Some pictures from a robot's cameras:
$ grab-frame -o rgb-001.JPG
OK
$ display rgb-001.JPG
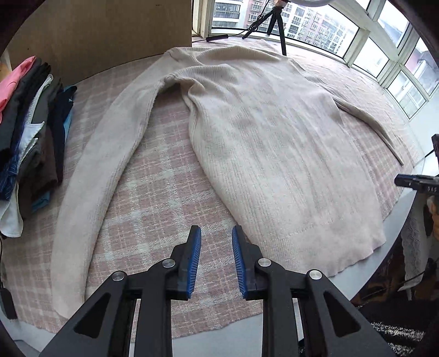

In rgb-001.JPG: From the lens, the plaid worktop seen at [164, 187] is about nineteen centimetres away.
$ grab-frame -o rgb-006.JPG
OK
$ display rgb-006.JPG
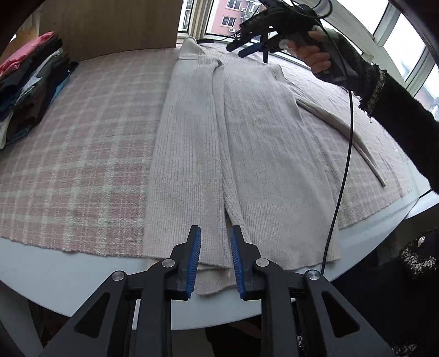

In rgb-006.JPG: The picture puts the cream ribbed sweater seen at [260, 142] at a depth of twenty-four centimetres.
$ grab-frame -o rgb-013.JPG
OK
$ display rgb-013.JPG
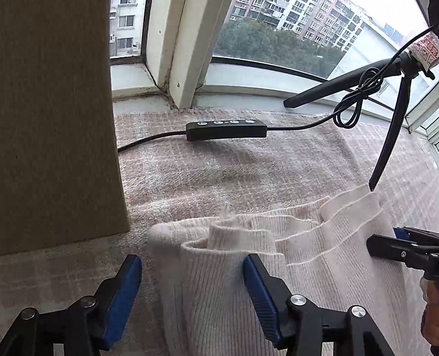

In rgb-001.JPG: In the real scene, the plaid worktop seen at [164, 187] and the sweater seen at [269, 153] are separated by fourteen centimetres, point to point.
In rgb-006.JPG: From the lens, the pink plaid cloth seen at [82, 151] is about seventeen centimetres away.
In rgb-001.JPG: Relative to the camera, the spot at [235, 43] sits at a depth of forty-three centimetres.
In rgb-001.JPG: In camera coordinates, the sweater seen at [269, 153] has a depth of twenty-two centimetres.
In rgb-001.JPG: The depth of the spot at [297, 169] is twenty-one centimetres.
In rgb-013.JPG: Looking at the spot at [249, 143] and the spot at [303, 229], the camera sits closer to the spot at [303, 229].
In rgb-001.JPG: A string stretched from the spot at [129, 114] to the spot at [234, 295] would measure thirty centimetres.
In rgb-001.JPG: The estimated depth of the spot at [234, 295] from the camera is fifteen centimetres.
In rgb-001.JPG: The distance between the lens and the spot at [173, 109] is twenty-five centimetres.
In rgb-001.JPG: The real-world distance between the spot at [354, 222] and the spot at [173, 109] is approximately thirty-three centimetres.
